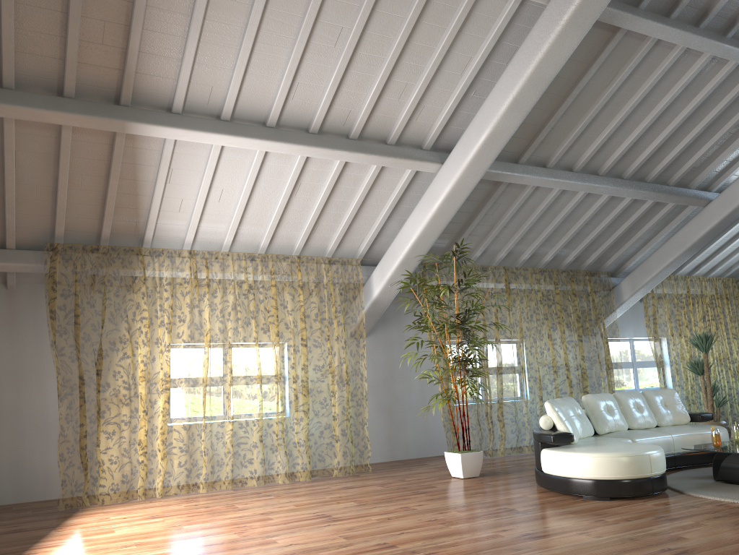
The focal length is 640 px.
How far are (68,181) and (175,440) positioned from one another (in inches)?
325

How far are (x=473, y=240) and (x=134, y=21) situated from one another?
5.06 metres

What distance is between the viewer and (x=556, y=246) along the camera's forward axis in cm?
912

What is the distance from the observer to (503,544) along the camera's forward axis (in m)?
3.94

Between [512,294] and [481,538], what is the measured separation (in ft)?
32.2

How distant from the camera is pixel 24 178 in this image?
5.82m

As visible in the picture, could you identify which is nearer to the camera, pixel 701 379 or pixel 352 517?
pixel 352 517

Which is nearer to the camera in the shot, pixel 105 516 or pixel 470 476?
pixel 105 516

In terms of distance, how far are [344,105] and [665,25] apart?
3.06m

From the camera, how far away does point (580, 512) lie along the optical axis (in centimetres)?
474

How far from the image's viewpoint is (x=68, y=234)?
653 cm

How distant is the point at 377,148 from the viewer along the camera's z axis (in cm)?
641

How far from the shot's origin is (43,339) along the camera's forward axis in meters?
6.96

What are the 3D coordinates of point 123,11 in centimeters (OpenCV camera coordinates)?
(-184, -199, 479)

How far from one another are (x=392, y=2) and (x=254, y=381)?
9.16 metres

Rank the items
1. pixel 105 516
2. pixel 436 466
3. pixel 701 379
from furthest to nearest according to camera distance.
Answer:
pixel 701 379 > pixel 436 466 > pixel 105 516

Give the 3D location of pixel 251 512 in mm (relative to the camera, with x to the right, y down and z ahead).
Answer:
(-998, 1987, 5413)

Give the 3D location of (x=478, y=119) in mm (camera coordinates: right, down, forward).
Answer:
(1048, -1512, 6136)

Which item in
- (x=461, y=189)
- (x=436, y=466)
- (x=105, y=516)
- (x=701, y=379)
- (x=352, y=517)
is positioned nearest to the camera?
(x=352, y=517)

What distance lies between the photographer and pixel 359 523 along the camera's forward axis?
4.76m

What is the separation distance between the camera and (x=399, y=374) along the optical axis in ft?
29.2

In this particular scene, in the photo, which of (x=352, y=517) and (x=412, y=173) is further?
(x=412, y=173)

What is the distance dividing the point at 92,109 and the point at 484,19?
3.43 metres
